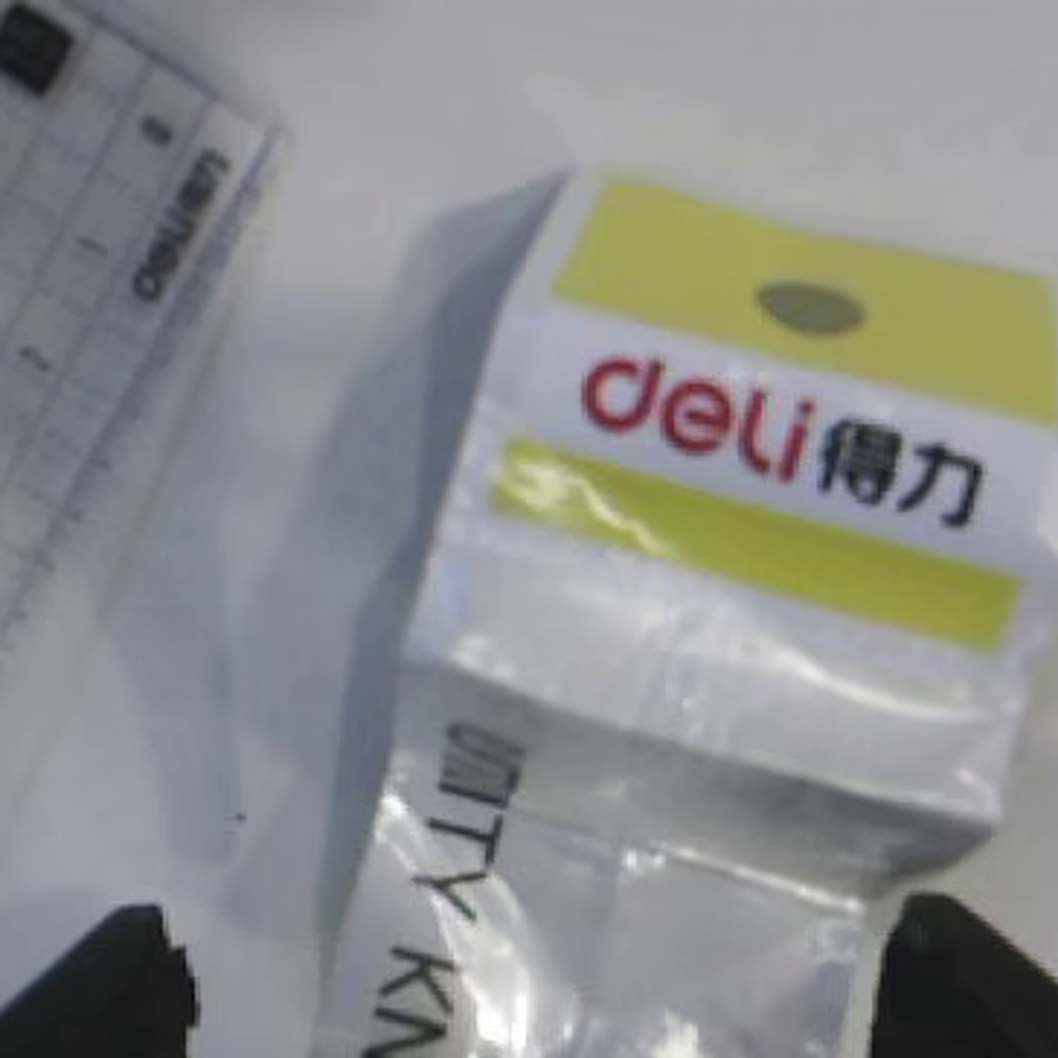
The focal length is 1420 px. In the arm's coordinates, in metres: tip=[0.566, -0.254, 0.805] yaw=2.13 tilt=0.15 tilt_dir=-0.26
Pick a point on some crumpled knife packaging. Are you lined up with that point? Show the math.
Crumpled knife packaging: pixel (716, 728)
Where the gripper would land: (518, 942)
Gap right in the picture ≈ 0.014 m
Gap up in the picture ≈ 0.031 m
Picture right, in the arm's axes = (cos(yaw), sin(yaw)) = (cos(2.13), sin(2.13)) = (-0.531, 0.848)
Picture up, in the arm's axes = (-sin(yaw), cos(yaw)) = (-0.848, -0.531)
Move = gap right × picture right + gap up × picture up = 0.014 × (-0.531, 0.848) + 0.031 × (-0.848, -0.531) = (-0.034, -0.005) m
New position = tip + move = (0.566, -0.254) + (-0.034, -0.005) = (0.532, -0.259) m
Length of the move = √((-0.034)² + (-0.005)²) = 0.034 m
Lined up (within 0.02 m)? 0.034 ≥ 0.02, so no
